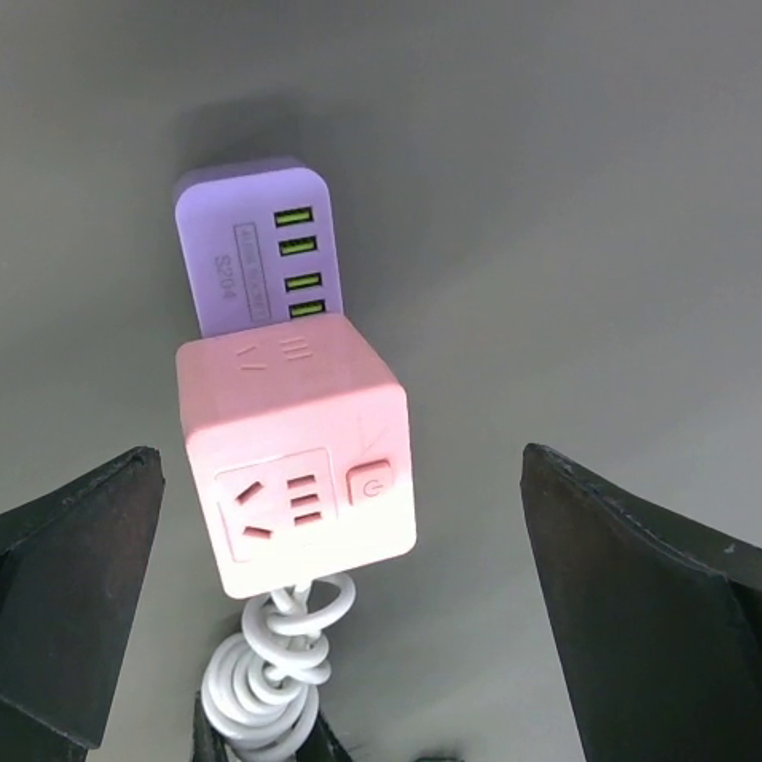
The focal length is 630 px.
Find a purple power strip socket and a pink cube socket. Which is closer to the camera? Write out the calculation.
Purple power strip socket: pixel (254, 220), depth ~ 18.2 cm
Pink cube socket: pixel (292, 407), depth ~ 15.3 cm
Comparison: 15.3 < 18.2
Answer: pink cube socket
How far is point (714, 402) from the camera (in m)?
0.332
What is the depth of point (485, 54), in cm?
22.0
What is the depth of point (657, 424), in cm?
32.9
